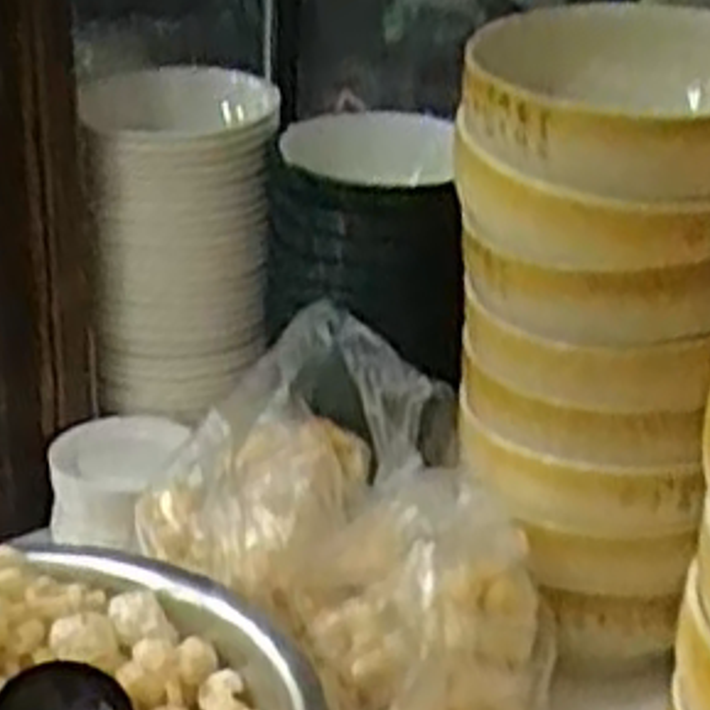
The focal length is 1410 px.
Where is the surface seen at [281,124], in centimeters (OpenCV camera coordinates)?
(-5.9, -18.0, 113.3)

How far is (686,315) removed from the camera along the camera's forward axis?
82.7 cm

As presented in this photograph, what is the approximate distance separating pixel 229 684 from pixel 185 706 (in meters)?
0.029

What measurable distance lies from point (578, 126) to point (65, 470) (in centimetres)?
47.4

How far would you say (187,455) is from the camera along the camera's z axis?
921 millimetres

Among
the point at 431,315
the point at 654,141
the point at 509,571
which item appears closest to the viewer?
the point at 654,141

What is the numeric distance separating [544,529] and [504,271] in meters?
0.181

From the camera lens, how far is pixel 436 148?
1109 millimetres

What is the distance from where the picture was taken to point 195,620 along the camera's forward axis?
2.694ft

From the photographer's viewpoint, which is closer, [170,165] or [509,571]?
[509,571]

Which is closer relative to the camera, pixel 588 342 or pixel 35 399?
pixel 588 342

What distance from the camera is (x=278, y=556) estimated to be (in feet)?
2.721

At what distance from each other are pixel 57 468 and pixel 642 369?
0.449 m

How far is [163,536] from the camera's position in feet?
3.034

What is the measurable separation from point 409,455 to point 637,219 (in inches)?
9.67

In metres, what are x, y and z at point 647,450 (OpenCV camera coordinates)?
(0.177, 0.059, 0.877)

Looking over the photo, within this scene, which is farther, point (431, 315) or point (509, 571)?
point (431, 315)

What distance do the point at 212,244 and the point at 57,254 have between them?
0.396 feet

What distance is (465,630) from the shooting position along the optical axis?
0.874 meters

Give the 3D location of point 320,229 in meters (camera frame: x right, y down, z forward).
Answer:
(-0.026, -0.092, 1.057)

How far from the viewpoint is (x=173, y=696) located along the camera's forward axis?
0.801m

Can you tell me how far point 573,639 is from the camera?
0.920 m

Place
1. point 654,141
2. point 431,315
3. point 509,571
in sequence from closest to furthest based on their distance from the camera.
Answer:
point 654,141
point 509,571
point 431,315
